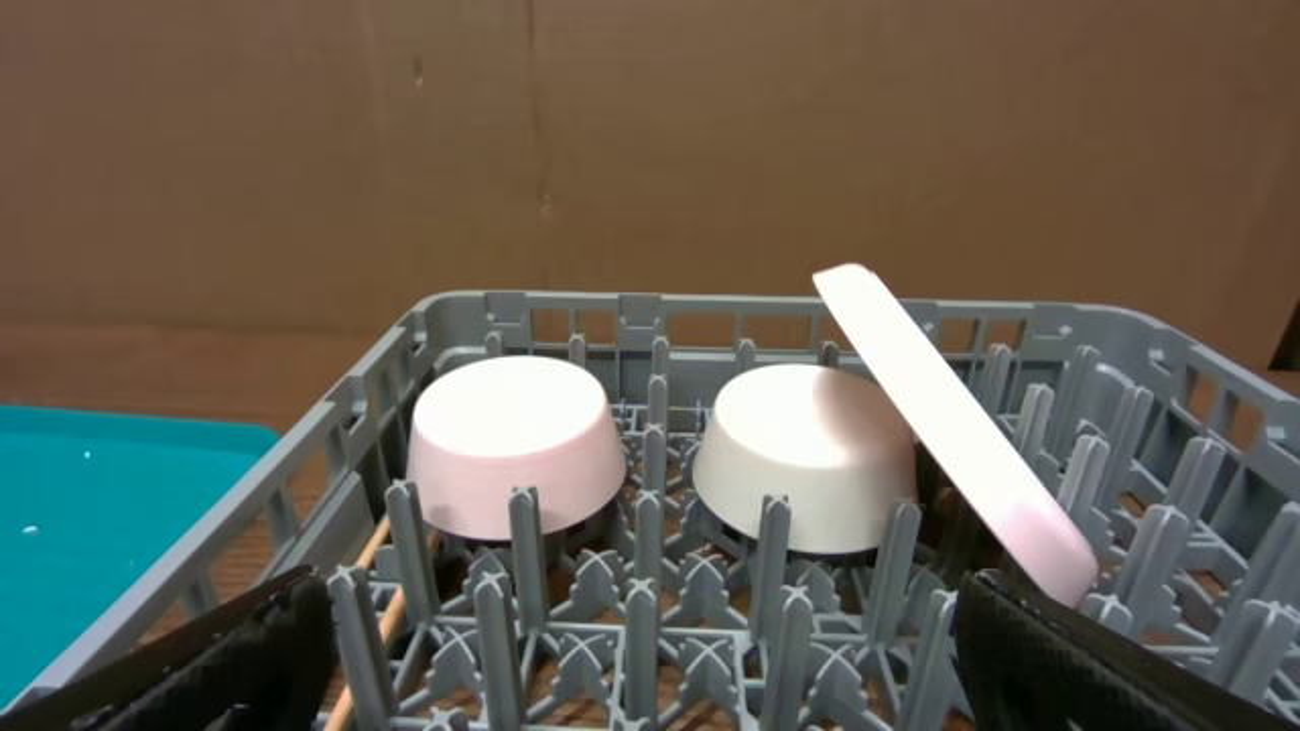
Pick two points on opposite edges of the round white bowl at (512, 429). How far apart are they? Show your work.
Actual size ≈ 10.4 cm
Opposite edges: (409, 463), (615, 430)
Size in pixels = √((615 − 409)² + (463 − 430)²) = 209 px
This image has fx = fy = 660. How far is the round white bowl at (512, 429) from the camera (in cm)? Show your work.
Depth = focal length × actual size ÷ size in pixels = 660 × 10.4 ÷ 209 = 32.8 cm
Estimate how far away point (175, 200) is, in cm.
62.6
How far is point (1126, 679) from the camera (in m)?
0.063
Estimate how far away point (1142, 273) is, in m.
0.595
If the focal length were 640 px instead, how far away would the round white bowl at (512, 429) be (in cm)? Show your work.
Depth = focal length × actual size ÷ size in pixels = 640 × 10.4 ÷ 209 = 31.8 cm
